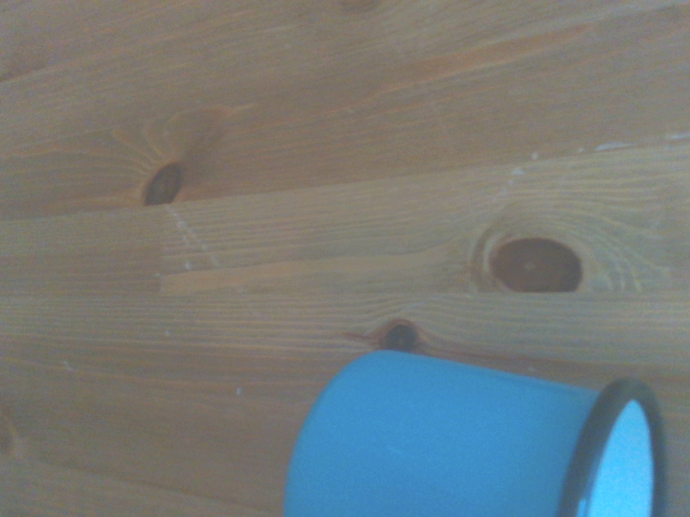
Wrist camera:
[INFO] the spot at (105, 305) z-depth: 34 cm
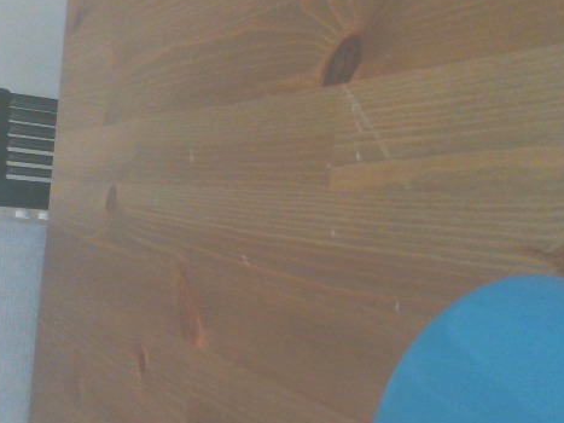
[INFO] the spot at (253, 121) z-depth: 38 cm
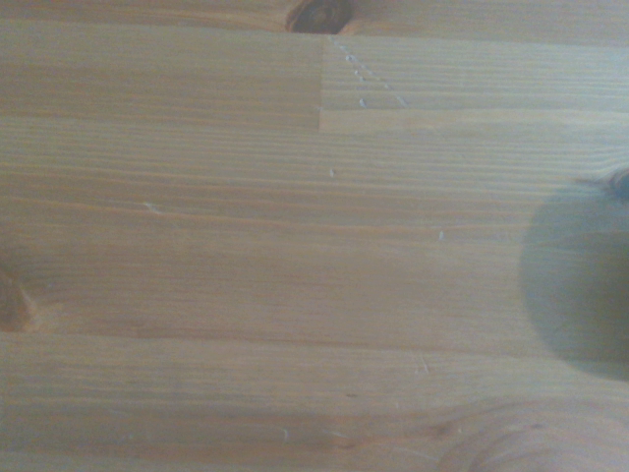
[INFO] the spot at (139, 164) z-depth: 26 cm
